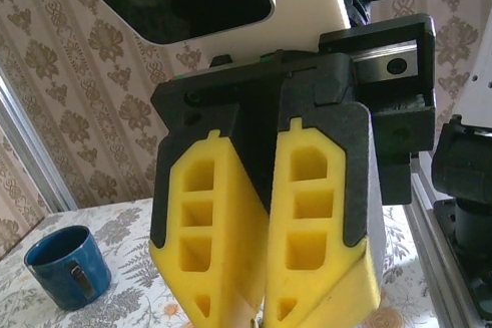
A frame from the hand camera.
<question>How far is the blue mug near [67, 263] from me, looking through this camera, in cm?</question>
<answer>It's about 48.7 cm away.</answer>
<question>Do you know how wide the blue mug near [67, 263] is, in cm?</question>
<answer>Around 8.4 cm across.</answer>
